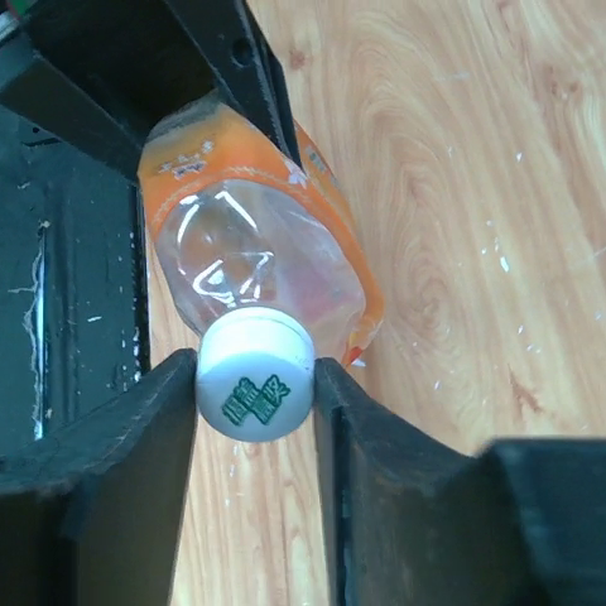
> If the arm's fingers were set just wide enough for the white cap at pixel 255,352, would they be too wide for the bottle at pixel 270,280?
No
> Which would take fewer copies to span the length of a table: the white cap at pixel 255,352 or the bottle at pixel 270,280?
The bottle
